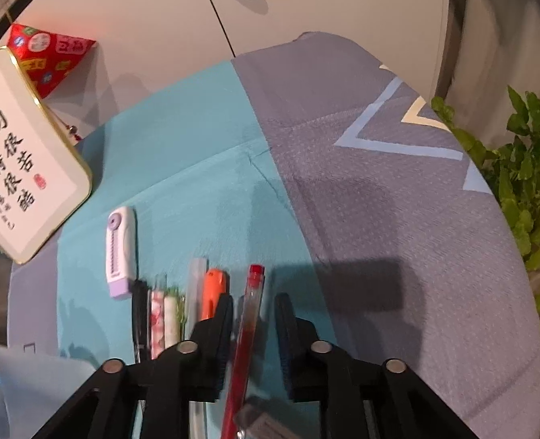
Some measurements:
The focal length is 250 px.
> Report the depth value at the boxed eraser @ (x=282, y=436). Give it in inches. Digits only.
3.6
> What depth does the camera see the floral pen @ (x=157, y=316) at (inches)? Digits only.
5.5
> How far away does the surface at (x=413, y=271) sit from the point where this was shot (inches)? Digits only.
5.0
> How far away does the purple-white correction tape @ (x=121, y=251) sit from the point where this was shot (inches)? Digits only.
6.3
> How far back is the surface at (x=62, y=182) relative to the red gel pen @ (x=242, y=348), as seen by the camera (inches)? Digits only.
3.0
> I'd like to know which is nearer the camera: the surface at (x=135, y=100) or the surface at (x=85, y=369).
surface at (x=85, y=369)
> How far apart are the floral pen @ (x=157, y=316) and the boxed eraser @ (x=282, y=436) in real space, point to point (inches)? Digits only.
4.2
